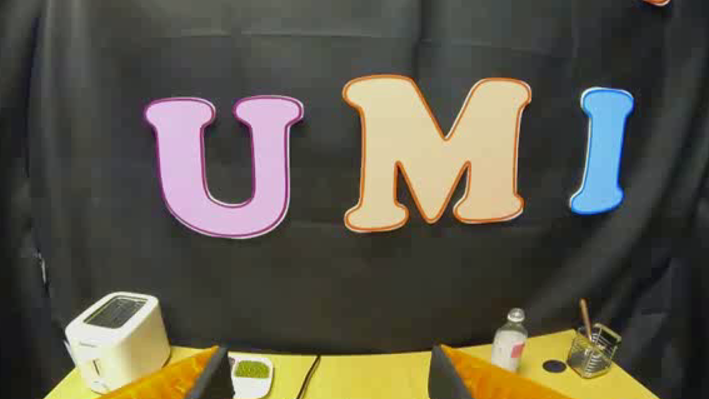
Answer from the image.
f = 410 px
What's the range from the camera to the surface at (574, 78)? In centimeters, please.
67.5
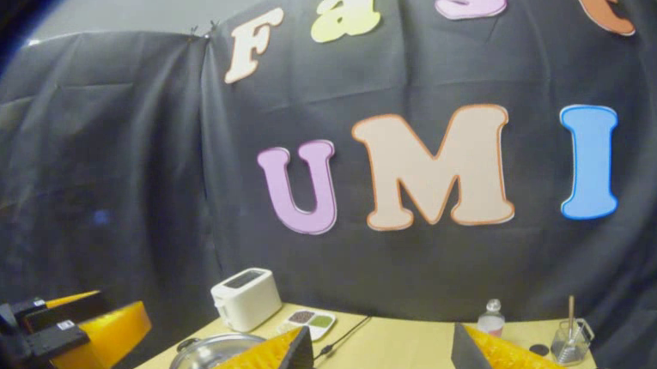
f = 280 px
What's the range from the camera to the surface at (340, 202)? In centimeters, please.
78.5
